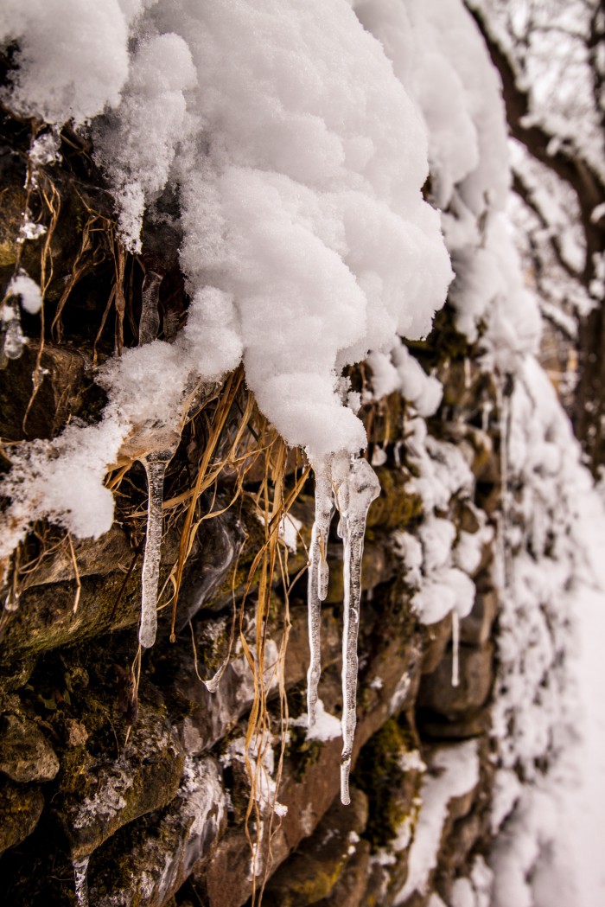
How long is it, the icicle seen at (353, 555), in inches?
About 8.7 in, I think.
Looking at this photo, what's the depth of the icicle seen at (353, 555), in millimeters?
The depth is 396 mm.
